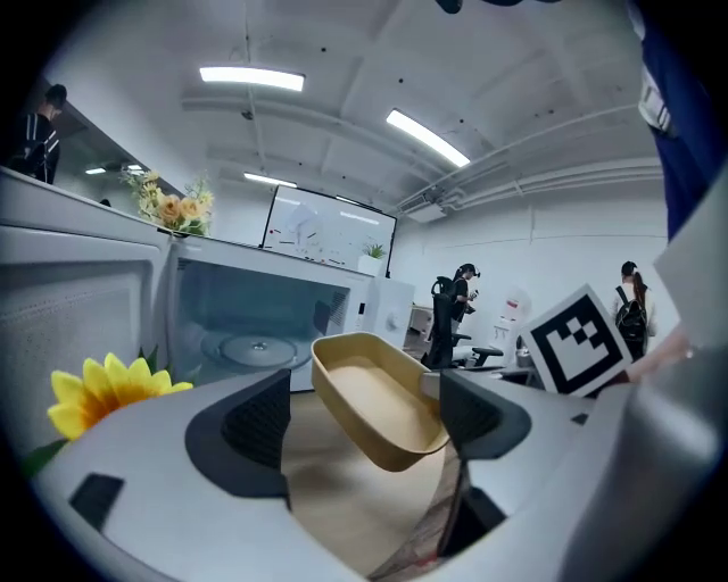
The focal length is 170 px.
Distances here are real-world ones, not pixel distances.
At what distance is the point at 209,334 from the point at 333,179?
4.558 meters

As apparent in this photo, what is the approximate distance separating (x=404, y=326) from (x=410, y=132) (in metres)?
2.332

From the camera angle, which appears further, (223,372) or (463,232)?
(463,232)

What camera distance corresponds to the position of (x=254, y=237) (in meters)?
3.842

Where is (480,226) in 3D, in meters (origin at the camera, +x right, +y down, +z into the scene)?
(2.290, -1.263, 2.952)

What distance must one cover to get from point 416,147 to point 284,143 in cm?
257.1

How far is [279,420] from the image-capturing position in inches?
2.48

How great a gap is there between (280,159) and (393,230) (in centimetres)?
356.9

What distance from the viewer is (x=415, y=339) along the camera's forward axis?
10.943 ft

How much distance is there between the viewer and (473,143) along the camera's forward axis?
1.975 meters

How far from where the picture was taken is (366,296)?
1.112 feet

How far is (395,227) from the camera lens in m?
1.735

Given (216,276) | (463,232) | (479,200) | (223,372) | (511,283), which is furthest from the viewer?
(463,232)

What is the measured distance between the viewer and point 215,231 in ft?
11.367

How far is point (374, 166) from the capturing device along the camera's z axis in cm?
320.2

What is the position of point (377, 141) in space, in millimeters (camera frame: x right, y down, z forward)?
(197, -2648, 2496)

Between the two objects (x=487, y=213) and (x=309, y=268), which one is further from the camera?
(x=487, y=213)
